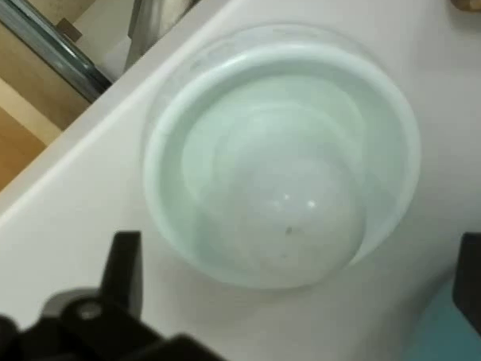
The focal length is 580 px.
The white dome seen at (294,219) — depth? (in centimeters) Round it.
18 cm.
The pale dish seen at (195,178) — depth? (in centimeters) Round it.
23 cm.
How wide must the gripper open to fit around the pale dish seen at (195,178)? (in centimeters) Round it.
I'd say 10 cm.
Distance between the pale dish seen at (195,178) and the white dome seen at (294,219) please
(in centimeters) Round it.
About 5 cm apart.
